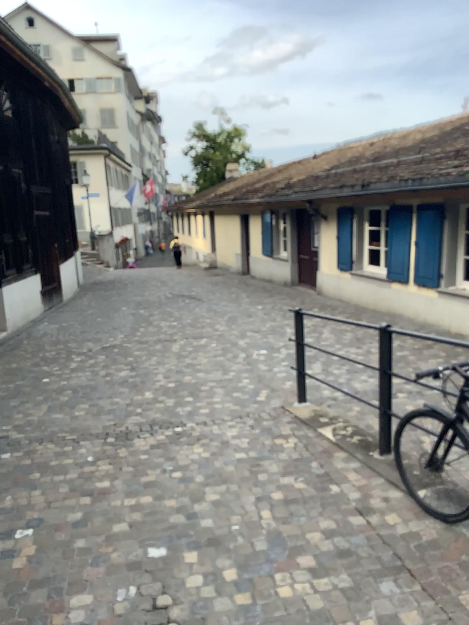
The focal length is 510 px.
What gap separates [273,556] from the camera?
264 centimetres

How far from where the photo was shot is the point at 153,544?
2.79m

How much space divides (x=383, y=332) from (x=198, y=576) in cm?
194

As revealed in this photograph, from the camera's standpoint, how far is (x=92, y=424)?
15.4ft

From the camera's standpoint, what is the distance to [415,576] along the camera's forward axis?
2426 millimetres

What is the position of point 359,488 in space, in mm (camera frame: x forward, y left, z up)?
(3334, -817, -1189)

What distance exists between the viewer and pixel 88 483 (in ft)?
11.6

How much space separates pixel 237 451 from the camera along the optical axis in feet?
13.2

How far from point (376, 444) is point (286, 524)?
126 cm

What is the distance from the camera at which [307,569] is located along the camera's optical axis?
99.4 inches

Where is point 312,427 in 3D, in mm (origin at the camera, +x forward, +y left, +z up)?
(4465, -690, -1060)

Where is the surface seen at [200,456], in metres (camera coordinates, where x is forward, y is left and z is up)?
(3.94, 0.26, -1.16)

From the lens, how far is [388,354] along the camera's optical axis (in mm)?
3559

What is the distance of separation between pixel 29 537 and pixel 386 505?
6.85ft

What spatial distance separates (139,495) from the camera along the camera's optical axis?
3.34 metres
